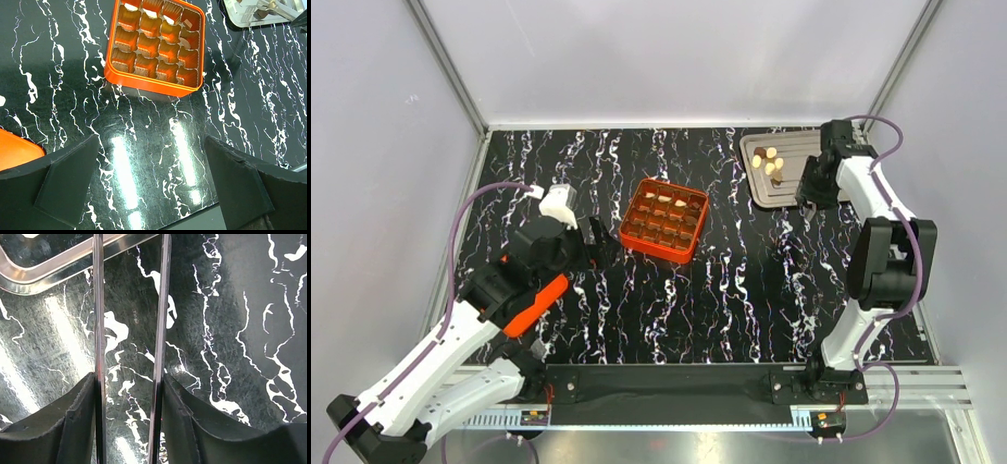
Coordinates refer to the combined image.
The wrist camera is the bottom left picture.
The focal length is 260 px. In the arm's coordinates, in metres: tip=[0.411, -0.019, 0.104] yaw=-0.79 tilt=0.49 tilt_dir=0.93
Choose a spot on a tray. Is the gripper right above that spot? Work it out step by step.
Tray: at (15, 281)
Spot straight below the gripper: (137, 325)
Offset right in the image ≈ -0.101 m
Offset up in the image ≈ 0.041 m
Image right, in the arm's axes = (cos(yaw), sin(yaw)) = (cos(-0.79), sin(-0.79)) = (0.704, -0.710)
Image up, in the arm's axes = (-sin(yaw), cos(yaw)) = (0.710, 0.704)
Move = offset right * image right + offset up * image up = -0.101 * (0.704, -0.710) + 0.041 * (0.710, 0.704) = (-0.042, 0.101) m
Goal = tip + move = (0.411, -0.019) + (-0.042, 0.101) = (0.369, 0.082) m
Length of the move = sqrt((-0.042)^2 + 0.101^2) = 0.109 m
Lined up (within 0.02 m)? 0.109 >= 0.02, so no
